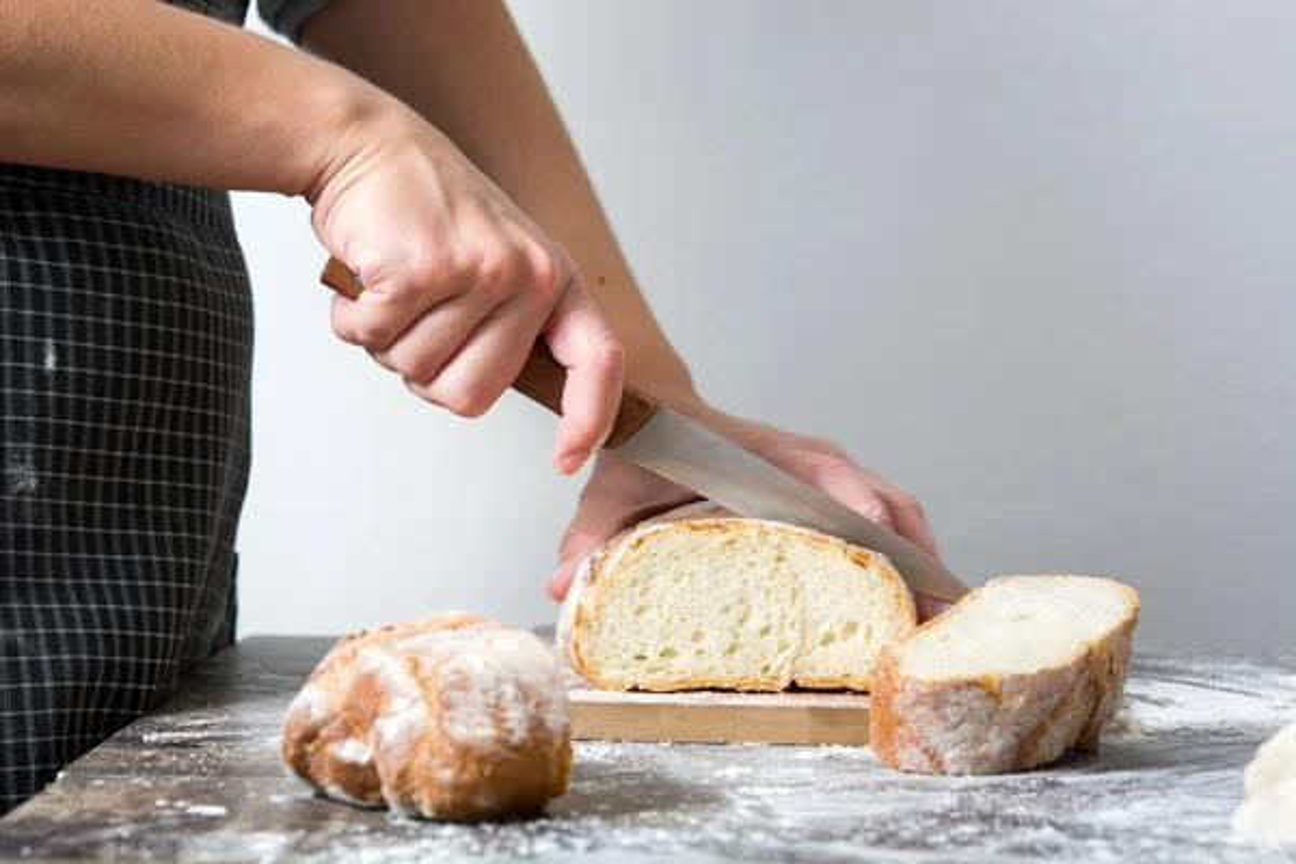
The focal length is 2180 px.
**What's the camera depth reading for the knife, in centimeters? Number only.**
91

**i need the depth for the spot at 668,247
(Unit: centimeters) Number only.**
131

**What's the 3D distance the knife near 716,467 to the round bread roll near 435,720, in centimeters? Number only.**
25

**In this picture, how far from the camera is the spot at 1003,353, in centimeters? Number only.**
131

**Depth estimate for the round bread roll near 435,720, please. (Unit: centimeters) Number only.**
69

**please estimate depth for the spot at 945,167
(Unit: centimeters) Number only.**
130

